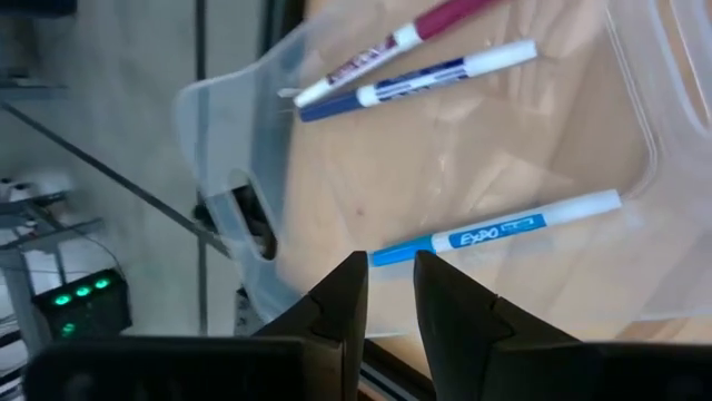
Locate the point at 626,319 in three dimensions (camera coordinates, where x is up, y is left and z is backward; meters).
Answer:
(-0.058, -0.135, -0.179)

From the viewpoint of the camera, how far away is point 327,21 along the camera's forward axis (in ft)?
0.701

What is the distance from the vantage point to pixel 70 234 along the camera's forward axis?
248.6 cm

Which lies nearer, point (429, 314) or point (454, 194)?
point (429, 314)

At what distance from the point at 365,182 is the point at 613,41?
14.3 cm

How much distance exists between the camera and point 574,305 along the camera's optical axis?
19.1 cm

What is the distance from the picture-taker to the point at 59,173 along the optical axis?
255.1cm

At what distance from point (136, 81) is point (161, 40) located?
0.314 m

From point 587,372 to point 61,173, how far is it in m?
3.287

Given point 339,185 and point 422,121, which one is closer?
point 422,121

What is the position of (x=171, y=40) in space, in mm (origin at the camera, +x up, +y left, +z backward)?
(699, 803, -1532)

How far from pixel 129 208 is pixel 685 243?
2.452m

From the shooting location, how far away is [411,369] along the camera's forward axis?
25.4 centimetres

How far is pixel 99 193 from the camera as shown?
7.471 ft

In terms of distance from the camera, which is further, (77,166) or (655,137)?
(77,166)

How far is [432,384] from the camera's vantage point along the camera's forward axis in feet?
0.816

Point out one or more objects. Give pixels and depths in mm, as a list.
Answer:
- blue marker (412, 77): 185 mm
- cyan marker (502, 227): 184 mm
- dark red marker (388, 40): 185 mm

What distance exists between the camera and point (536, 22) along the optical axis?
0.160 metres
